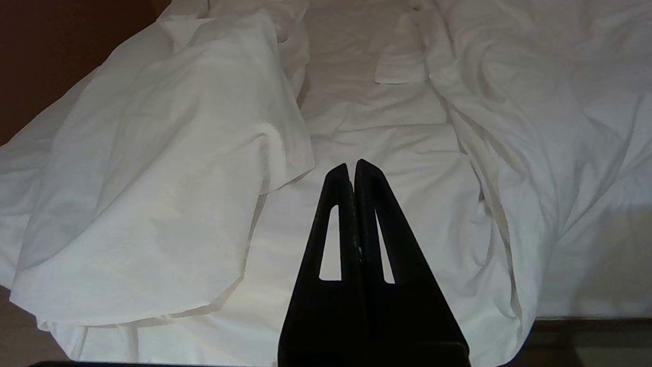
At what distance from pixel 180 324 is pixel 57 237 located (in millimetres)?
170

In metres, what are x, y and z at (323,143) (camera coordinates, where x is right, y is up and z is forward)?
(-0.003, 0.051, 0.460)

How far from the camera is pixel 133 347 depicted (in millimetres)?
362

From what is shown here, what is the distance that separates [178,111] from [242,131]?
7.1 centimetres

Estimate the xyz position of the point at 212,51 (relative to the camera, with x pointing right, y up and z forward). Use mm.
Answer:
(-116, 135, 358)

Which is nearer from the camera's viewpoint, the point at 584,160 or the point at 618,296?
the point at 584,160

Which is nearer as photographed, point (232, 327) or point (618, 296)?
point (232, 327)

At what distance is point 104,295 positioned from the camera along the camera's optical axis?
353mm

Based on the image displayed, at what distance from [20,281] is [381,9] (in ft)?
2.715

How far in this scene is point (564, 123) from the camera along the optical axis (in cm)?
38.0

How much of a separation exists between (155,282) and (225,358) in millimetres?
106

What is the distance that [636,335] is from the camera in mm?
499

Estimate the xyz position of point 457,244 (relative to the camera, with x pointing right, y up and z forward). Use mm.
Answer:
(137, -63, 364)

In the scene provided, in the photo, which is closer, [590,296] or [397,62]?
[590,296]

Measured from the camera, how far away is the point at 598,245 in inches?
17.28

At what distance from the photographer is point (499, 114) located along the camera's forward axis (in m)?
0.408

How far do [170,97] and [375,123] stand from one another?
0.256 meters

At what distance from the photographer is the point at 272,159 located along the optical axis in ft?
1.231

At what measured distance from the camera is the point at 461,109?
44.6cm

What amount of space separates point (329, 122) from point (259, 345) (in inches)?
11.53

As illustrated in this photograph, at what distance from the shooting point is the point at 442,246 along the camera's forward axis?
1.206 feet
